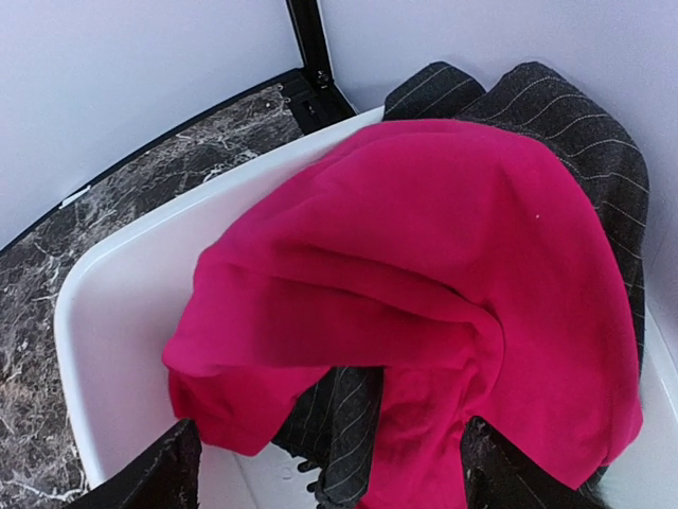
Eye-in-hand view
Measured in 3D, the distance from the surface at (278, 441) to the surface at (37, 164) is 0.465 metres.
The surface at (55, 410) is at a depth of 0.317 metres.
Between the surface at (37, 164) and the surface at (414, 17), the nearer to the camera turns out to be the surface at (414, 17).
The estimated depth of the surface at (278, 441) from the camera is 0.249 metres.
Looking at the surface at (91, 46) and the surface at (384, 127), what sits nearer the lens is the surface at (384, 127).
